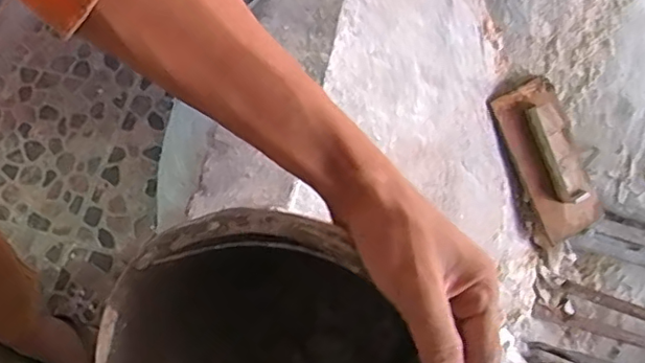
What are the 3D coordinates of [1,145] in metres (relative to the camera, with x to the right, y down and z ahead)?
(-0.617, -0.068, 1.116)

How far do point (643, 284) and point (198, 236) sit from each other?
0.923 m

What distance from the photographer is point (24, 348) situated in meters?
0.900

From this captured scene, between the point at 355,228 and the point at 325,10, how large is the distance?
0.467 m

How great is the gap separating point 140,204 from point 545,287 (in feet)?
2.380

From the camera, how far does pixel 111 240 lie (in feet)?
3.484

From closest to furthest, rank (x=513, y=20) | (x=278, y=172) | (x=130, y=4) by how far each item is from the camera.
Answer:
(x=130, y=4) < (x=278, y=172) < (x=513, y=20)

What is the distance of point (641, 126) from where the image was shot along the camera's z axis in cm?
92.9

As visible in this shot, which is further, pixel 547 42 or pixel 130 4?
pixel 547 42

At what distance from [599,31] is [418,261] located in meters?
0.724

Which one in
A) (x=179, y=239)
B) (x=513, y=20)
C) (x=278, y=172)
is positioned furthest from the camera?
(x=513, y=20)

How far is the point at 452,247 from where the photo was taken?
1.072 ft

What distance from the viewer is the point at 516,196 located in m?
0.919

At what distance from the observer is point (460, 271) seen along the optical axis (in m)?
0.327

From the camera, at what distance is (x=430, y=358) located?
0.314 m

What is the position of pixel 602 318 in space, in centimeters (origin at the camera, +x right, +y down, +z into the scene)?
(47.3, 23.2, 101.3)

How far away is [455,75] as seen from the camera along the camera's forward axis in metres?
0.847

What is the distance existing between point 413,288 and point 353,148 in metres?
0.081

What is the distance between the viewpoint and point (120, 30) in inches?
11.06

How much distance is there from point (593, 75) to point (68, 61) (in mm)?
996

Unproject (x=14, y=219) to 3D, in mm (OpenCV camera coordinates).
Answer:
(-567, 69, 1065)

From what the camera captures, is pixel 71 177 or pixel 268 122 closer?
pixel 268 122

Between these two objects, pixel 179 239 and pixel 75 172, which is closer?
pixel 179 239
